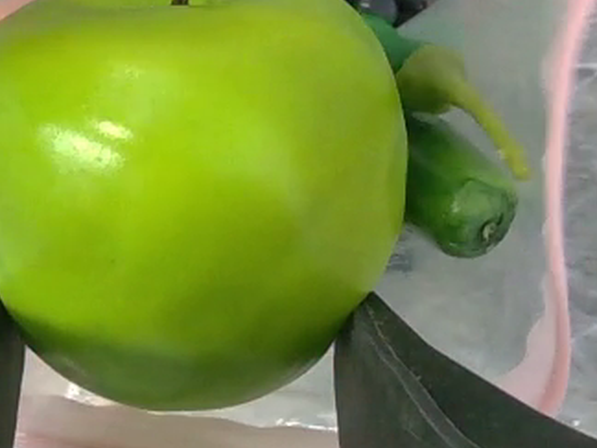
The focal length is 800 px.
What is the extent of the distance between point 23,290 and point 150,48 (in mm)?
40

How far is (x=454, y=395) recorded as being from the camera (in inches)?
3.61

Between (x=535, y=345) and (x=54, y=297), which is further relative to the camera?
(x=535, y=345)

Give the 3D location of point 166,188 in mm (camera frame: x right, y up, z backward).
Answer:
(-17, 5, -102)

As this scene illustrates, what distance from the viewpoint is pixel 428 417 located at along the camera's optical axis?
84mm

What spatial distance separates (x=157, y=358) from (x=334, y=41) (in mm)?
52

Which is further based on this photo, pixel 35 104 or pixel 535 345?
pixel 535 345

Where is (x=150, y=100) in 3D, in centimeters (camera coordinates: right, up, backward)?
(-1.9, 1.6, -10.1)

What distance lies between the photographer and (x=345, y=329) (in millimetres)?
128

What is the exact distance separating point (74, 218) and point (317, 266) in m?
0.04

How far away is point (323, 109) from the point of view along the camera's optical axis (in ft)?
0.36

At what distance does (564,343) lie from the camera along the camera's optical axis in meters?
0.31

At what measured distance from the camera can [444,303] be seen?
0.32m

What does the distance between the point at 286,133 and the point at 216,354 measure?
0.111 feet

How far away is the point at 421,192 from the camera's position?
154mm

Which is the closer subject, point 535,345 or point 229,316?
point 229,316

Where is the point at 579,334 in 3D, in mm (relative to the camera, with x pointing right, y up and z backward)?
(104, -41, -313)

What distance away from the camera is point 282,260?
110 millimetres

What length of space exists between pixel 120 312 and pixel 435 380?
43 mm

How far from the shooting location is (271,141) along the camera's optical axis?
0.10 m

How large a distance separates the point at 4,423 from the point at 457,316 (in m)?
0.23
